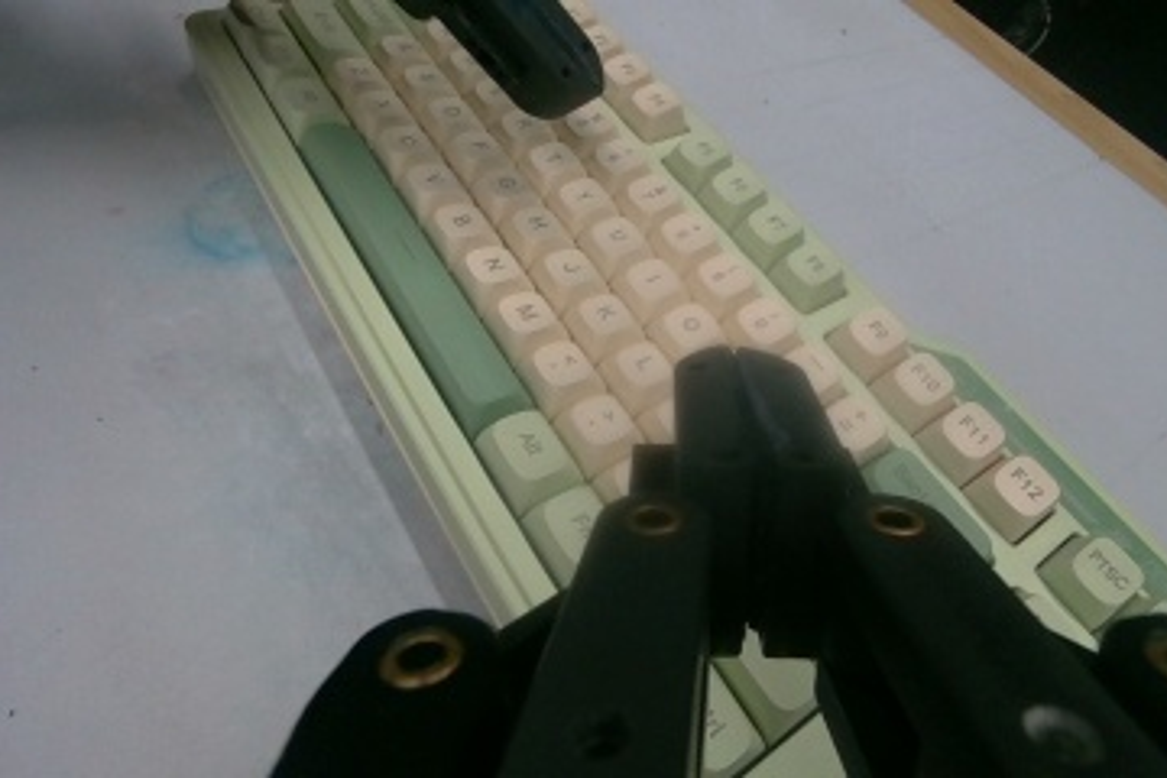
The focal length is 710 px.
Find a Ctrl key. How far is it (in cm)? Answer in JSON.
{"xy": [1090, 575], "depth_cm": 16.8}
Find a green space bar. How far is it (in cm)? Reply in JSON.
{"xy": [468, 371], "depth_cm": 17.3}
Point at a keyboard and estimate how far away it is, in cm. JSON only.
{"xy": [533, 251], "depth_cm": 20.2}
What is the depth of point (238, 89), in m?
0.224
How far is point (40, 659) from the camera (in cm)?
14.2
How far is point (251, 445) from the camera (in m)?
0.178
